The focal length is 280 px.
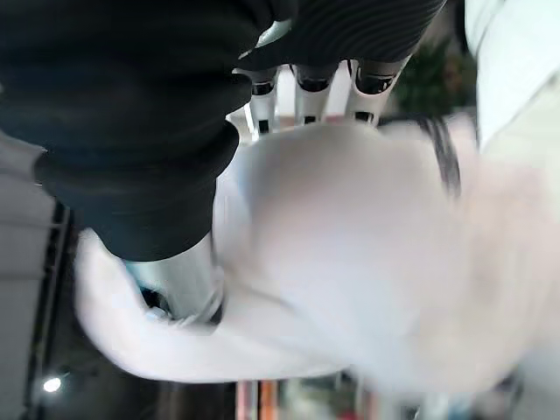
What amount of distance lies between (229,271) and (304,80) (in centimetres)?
8.9

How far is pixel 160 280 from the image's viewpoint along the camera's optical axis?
8.7cm

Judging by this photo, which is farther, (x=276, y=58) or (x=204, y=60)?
(x=276, y=58)

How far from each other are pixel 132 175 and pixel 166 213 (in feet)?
0.047

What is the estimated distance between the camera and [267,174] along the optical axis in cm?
10.8

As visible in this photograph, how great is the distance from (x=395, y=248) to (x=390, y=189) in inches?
0.88

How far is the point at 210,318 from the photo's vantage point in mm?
102

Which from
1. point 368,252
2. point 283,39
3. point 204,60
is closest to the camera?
point 204,60

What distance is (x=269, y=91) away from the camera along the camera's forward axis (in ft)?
0.412

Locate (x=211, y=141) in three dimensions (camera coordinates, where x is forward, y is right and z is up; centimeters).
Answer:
(6.4, -1.3, 1.9)

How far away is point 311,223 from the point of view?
102 mm

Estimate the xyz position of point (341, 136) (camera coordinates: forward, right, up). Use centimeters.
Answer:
(11.0, 3.0, 3.4)

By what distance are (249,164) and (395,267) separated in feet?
0.224

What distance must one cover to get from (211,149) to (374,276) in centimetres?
7.5

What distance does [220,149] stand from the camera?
6.8 cm

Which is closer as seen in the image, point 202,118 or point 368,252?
point 202,118

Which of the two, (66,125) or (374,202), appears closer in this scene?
(66,125)

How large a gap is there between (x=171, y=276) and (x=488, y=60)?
1263 mm

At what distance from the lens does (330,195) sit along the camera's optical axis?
0.342 feet

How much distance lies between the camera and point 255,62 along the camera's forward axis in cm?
9.1

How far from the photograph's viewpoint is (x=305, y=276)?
0.338ft

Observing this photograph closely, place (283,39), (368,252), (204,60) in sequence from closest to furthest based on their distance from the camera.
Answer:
(204,60) < (283,39) < (368,252)

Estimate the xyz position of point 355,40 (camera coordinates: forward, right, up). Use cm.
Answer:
(6.5, 2.1, 4.3)
